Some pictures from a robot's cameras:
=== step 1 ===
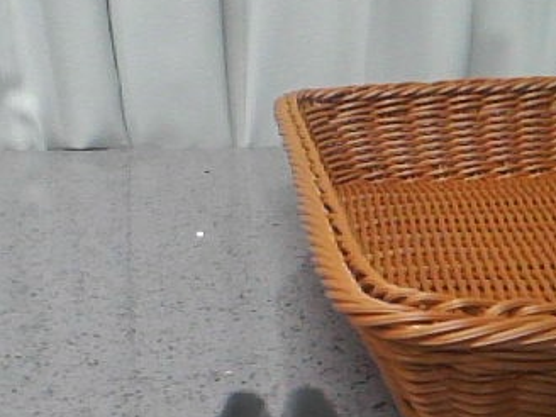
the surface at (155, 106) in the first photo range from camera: 63.7 cm
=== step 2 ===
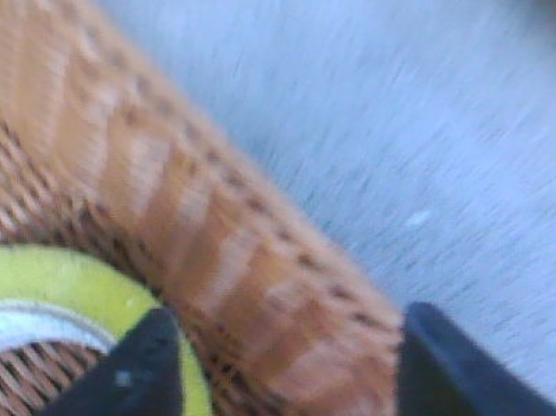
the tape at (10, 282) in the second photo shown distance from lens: 18.6 cm
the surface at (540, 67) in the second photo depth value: 30.0 cm
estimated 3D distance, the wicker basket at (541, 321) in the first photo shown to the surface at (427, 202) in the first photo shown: 26.8 cm
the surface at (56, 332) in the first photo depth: 35.7 cm
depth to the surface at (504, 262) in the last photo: 27.3 cm
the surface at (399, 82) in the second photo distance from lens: 29.2 cm
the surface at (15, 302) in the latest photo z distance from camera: 18.5 cm
